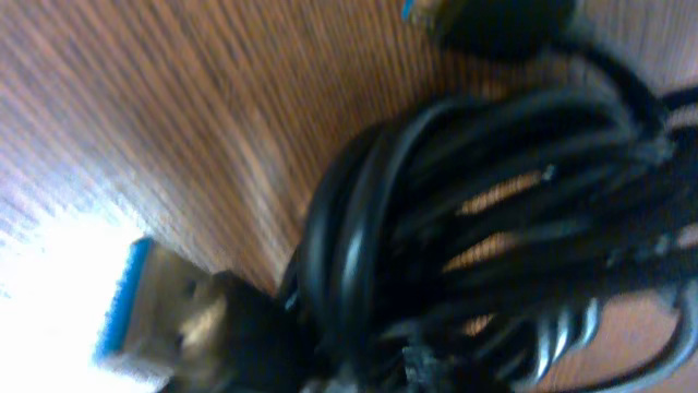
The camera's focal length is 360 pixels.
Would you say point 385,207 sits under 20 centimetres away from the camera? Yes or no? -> Yes.
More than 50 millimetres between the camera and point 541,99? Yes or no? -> Yes.
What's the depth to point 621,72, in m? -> 0.08 metres.
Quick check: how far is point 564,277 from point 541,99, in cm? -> 4 centimetres.
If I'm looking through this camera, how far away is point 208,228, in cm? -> 8 centimetres.
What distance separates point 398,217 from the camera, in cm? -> 7 centimetres.
